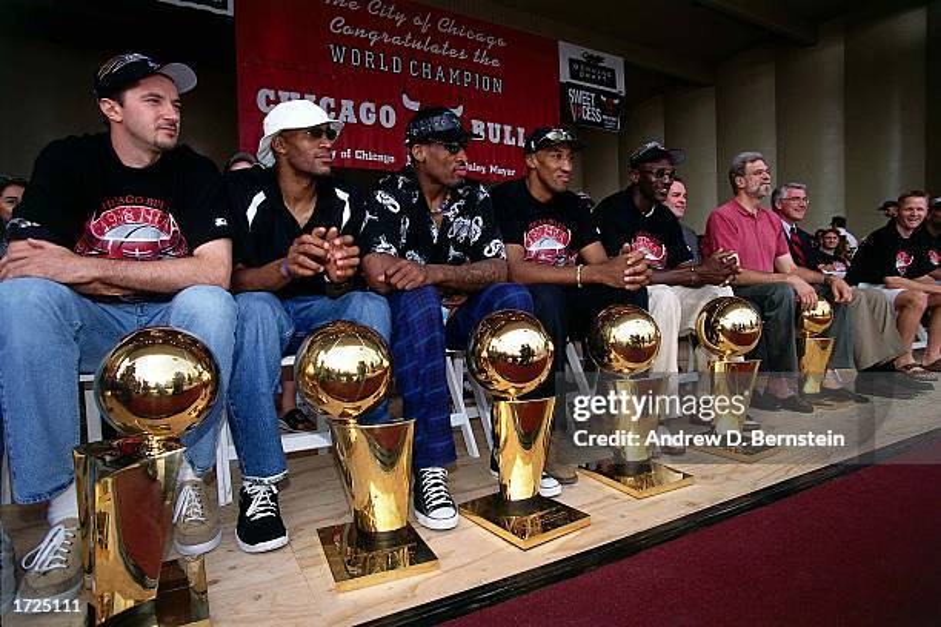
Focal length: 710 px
(1) Is distance camera to the gold championship trophy located at 362,458 smaller than 10 ft? (Y/N)
Solution: Y
(2) Estimate depth: the gold basketball on trophy located at 157,383. (in feet) Digits only.
Solution: 4.4
(3) What depth would a depth sensor at the camera report for the surface at 486,262, in feet? Digits only.
Solution: 7.4
(4) If I'm looking through this camera, how far away is the man wearing black baseball cap located at 434,274, in feet? Digits only.
Solution: 6.9
(5) How far would I have to move to get from the gold basketball on trophy located at 157,383 to the man wearing eyeglasses located at 286,291 in a straight line, in feet? Digits only.
Solution: 2.8
(6) Which is closer to the camera if you compare the white sneaker located at 53,567 and the man wearing eyeglasses located at 286,291?
Solution: white sneaker
